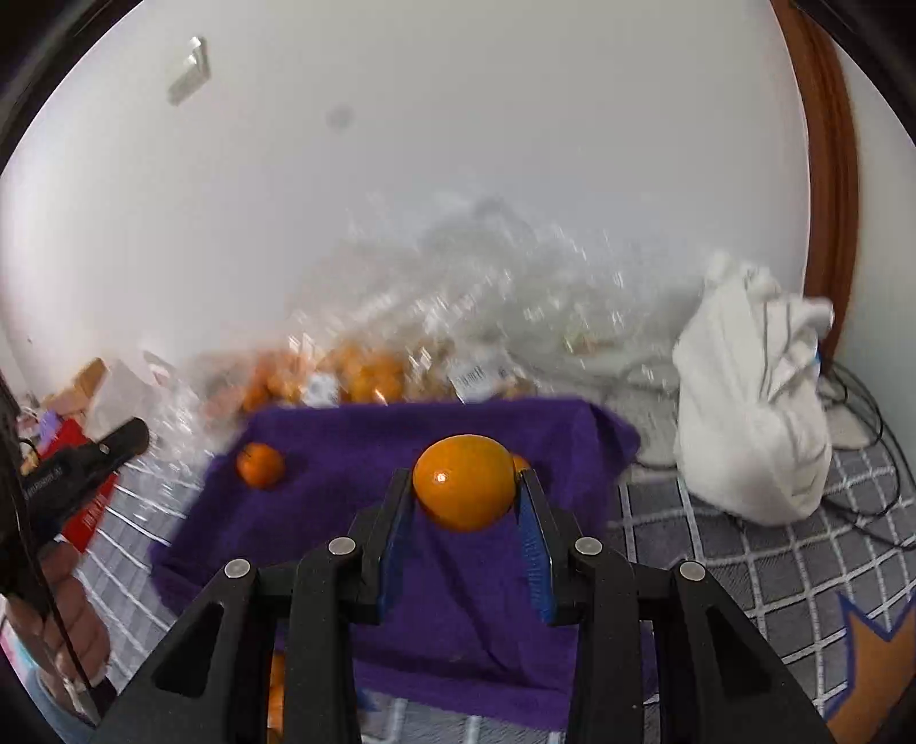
> In the camera view, which way is the white cloth located at (751,448) from the purple towel located at (465,644): left or right?
right
> Horizontal direction for moving the white cloth located at (751,448) to the orange located at (465,476)? (left/right)
left
> Hey, can you tell me if the orange located at (465,476) is wider than 20 mm? Reply YES or NO.
YES
> For reaching the purple towel located at (465,644), does the orange located at (465,476) go up or down in the picture?
down
> Toward the white cloth located at (751,448), does the purple towel located at (465,644) need to move up or down in the image?
up
